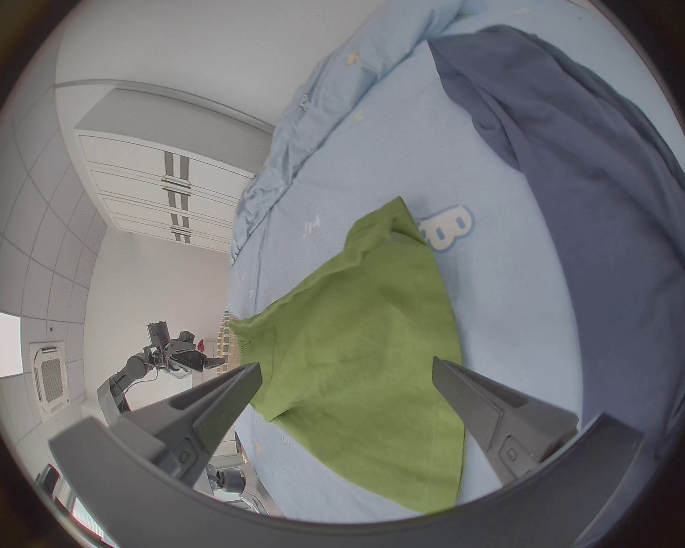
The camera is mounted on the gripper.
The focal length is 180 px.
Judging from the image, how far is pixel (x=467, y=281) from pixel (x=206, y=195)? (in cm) approx. 171.8 centimetres
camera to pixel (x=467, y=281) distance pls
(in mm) approx. 117 millimetres
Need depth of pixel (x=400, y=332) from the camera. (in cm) approx. 13.2 centimetres
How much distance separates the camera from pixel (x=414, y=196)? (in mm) approx. 164 millimetres
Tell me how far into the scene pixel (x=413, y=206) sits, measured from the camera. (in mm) approx. 163 millimetres
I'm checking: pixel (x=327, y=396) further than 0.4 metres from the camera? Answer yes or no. no
